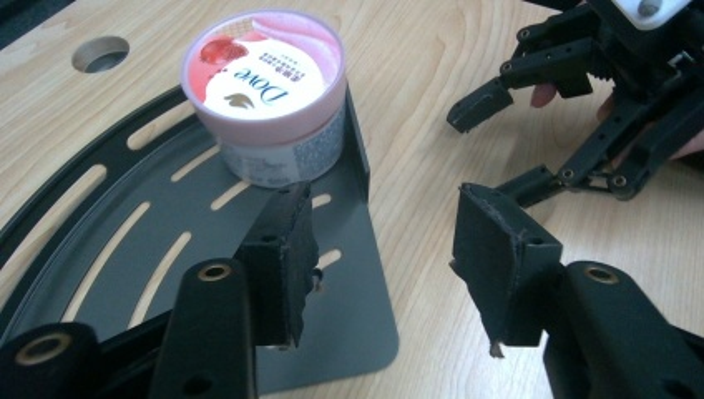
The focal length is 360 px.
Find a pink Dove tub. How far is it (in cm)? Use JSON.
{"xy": [263, 72], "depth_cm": 20.5}
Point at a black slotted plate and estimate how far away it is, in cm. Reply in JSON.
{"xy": [347, 348], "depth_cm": 19.8}
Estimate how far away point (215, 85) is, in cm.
20.1
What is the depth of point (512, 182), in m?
0.205
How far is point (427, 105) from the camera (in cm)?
28.8
